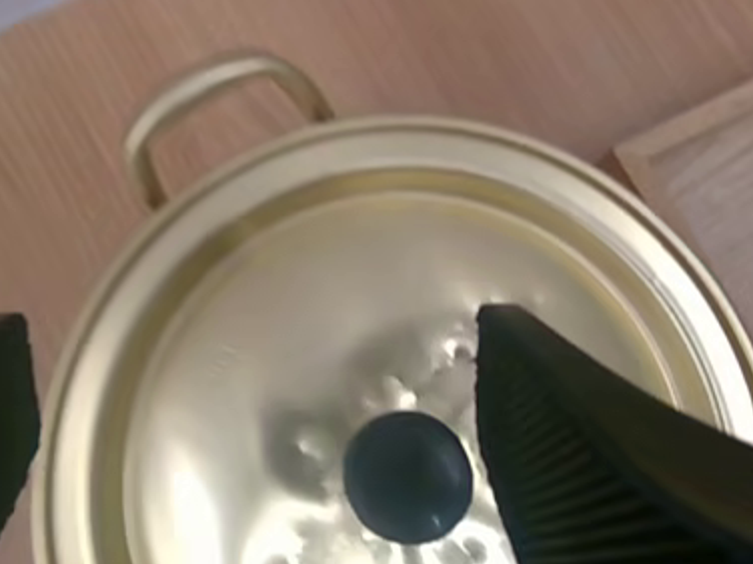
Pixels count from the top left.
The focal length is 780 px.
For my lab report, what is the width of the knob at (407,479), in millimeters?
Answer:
26
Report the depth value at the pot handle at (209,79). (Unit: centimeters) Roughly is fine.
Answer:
19
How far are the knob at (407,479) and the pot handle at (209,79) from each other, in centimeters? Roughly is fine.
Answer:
10
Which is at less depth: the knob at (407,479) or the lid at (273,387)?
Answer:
knob
